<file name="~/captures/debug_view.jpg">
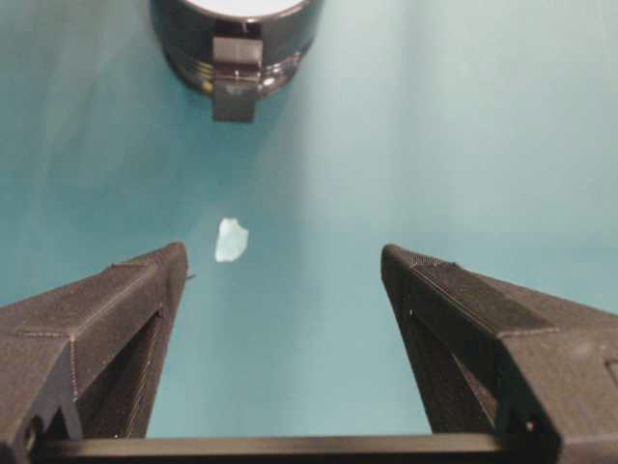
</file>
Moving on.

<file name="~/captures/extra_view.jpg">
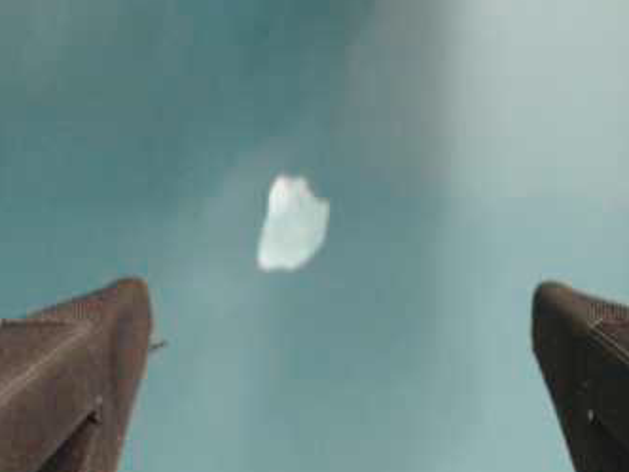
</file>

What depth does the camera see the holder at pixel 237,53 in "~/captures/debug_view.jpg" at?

Roughly 0.207 m.

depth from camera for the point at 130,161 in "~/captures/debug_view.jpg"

Roughly 0.261 m.

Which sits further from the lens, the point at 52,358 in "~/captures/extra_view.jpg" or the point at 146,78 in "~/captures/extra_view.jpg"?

The point at 146,78 in "~/captures/extra_view.jpg".

